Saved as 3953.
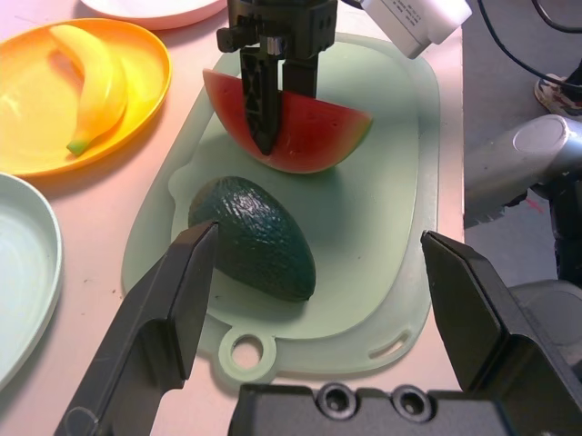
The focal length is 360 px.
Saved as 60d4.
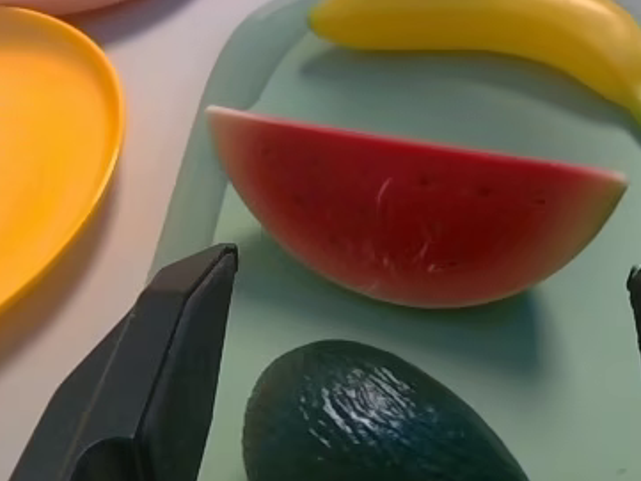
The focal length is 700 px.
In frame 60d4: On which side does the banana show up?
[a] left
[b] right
[b] right
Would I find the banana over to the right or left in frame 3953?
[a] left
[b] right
[a] left
